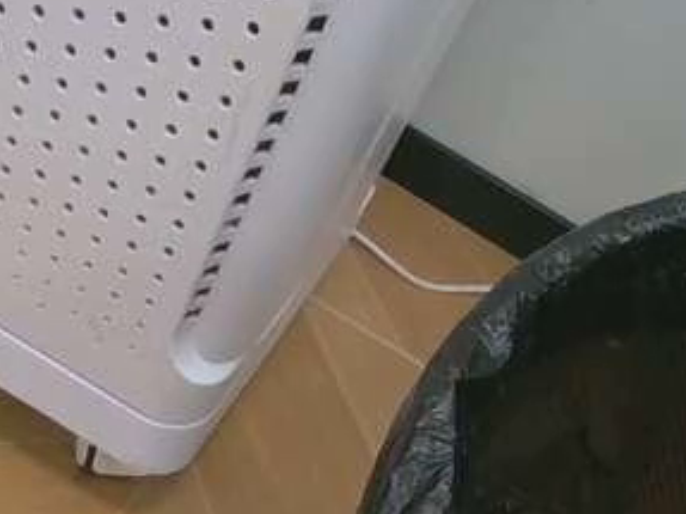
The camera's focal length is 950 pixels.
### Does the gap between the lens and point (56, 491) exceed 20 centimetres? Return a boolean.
True

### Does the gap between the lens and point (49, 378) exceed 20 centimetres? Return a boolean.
True

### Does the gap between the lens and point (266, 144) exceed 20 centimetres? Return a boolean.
True

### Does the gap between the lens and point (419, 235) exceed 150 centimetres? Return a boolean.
False

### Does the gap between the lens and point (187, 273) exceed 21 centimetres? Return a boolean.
True

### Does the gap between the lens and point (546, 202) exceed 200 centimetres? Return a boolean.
False

